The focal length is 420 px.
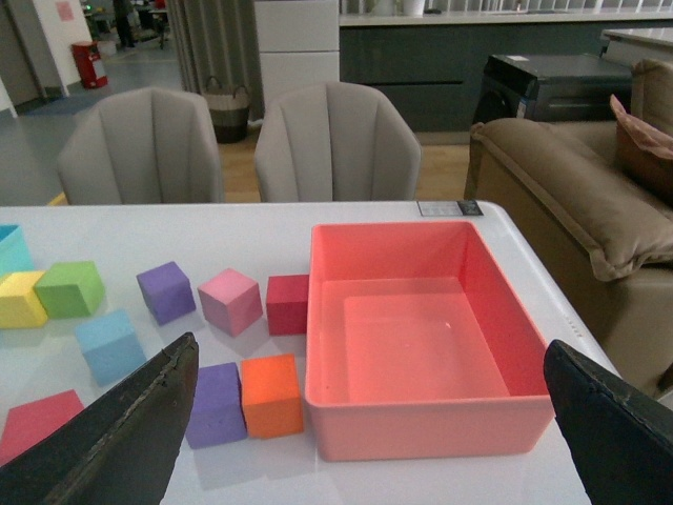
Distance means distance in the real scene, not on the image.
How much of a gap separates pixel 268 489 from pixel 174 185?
0.99 meters

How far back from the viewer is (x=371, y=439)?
1.287 feet

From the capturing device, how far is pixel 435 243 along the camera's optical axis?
0.64m

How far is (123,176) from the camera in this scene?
1185 millimetres

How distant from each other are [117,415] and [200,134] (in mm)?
1145

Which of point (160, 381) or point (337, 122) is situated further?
point (337, 122)

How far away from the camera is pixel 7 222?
88.7 centimetres

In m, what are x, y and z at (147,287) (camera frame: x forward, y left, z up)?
(0.565, 0.256, -0.041)

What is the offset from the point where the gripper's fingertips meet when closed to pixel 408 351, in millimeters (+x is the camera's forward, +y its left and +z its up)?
(439, -84, -99)

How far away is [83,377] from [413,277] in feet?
1.57

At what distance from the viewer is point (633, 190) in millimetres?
1063

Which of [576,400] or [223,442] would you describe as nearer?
[576,400]

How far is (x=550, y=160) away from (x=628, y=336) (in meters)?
0.55

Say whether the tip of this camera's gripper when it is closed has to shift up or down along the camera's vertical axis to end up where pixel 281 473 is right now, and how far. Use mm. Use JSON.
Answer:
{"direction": "down", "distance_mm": 190}

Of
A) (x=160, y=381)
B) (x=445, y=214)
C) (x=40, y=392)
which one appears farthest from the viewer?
(x=445, y=214)

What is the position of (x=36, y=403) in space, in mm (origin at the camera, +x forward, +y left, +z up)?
(410, 298, -144)

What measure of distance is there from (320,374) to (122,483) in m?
0.44

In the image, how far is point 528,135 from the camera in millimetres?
1407

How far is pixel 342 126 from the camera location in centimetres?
117.5

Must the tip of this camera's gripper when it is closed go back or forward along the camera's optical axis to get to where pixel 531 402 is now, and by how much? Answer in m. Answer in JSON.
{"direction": "forward", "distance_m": 0.263}

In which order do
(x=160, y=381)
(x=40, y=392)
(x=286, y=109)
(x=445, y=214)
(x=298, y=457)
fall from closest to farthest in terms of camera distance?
1. (x=160, y=381)
2. (x=298, y=457)
3. (x=40, y=392)
4. (x=445, y=214)
5. (x=286, y=109)

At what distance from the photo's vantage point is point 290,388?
1.375ft

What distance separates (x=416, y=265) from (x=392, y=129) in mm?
625

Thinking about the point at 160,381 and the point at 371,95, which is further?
the point at 371,95

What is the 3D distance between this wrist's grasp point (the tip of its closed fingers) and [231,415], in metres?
0.36

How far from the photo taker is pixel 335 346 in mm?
549

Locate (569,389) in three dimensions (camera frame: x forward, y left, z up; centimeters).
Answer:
(8.9, -5.0, -2.8)
